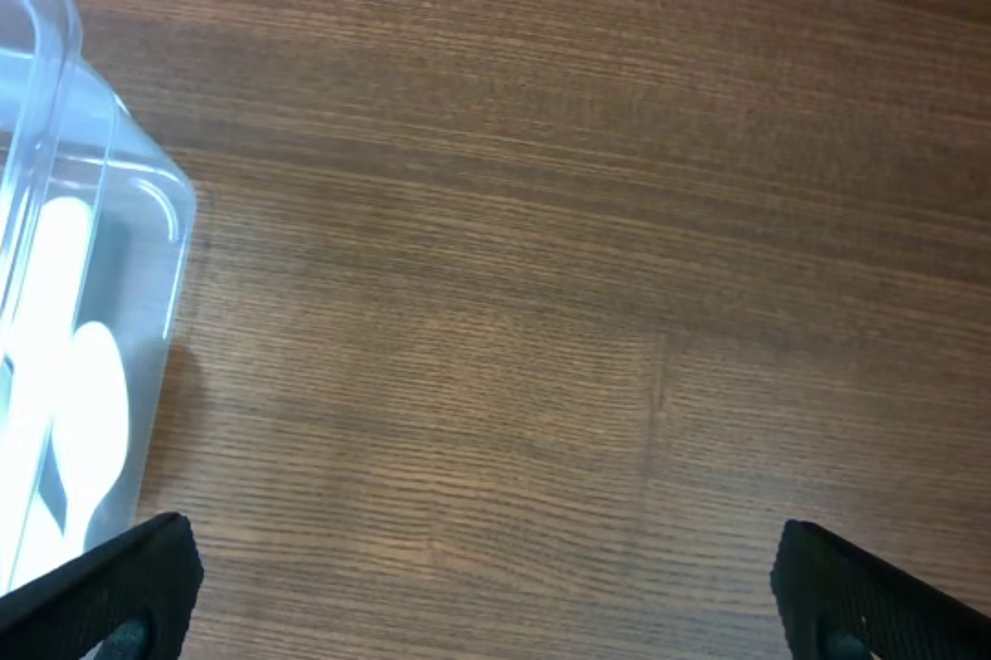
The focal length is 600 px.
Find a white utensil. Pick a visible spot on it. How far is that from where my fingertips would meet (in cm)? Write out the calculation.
Where the fingertips would meet: pixel (483, 546), depth ~ 9.5 cm
White utensil: pixel (92, 420), depth ~ 19.8 cm
Ahead = object depth - fingertip depth = 19.8 - 9.5 = 10.3 cm
Right of the fingertips ~ -13.1 cm
Down from the fingertips ~ -0.4 cm
Total distance = sqrt(ahead**2 + right**2 + down**2) = sqrt(10.3**2 + (-13.1)**2 + (-0.4)**2) = 16.7 cm
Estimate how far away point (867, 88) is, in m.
0.253
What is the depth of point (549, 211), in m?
0.238
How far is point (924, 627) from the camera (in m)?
0.064
